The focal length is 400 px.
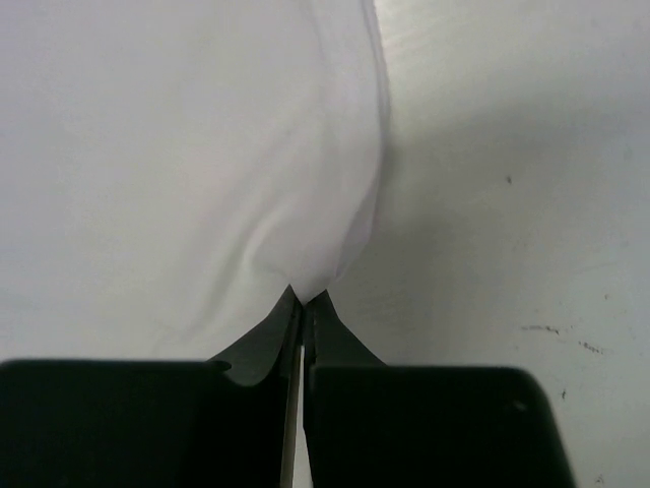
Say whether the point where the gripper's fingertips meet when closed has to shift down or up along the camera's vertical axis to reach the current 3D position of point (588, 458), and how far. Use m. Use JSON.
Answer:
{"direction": "down", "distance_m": 0.082}

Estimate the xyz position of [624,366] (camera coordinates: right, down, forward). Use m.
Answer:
(0.128, 0.050, 0.168)

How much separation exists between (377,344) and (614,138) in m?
0.12

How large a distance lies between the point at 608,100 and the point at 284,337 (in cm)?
13.6

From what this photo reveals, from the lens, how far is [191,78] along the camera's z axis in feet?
0.48

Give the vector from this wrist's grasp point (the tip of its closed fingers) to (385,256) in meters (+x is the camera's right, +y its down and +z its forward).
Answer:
(0.031, -0.014, 0.014)

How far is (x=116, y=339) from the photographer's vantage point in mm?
191

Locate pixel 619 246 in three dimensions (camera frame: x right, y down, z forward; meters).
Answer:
(0.113, -0.001, 0.152)

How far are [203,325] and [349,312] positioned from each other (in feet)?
0.22

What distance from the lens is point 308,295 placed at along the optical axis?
128 millimetres

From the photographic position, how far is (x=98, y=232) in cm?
17.2

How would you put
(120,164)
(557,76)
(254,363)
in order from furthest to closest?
(120,164), (557,76), (254,363)

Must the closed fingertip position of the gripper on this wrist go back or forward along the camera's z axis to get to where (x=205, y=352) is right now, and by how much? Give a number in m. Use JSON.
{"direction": "forward", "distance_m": 0.039}

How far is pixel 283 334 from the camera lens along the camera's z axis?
9.3 centimetres

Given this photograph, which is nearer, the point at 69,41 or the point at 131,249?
the point at 69,41

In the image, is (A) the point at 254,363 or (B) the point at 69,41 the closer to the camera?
(A) the point at 254,363

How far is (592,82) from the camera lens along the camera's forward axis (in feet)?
0.44

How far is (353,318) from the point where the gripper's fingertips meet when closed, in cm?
3.4

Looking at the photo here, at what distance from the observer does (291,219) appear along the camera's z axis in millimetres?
161

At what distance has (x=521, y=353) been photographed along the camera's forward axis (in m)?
0.17

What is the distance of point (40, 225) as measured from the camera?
0.17m

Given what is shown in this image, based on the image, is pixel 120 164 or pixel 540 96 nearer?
pixel 540 96

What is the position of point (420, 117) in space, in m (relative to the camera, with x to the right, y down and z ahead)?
(0.035, -0.048, 0.143)

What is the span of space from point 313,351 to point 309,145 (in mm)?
90

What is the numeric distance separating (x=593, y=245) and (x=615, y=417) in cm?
8.5

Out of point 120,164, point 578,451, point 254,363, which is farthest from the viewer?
point 578,451

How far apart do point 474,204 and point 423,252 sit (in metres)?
0.03
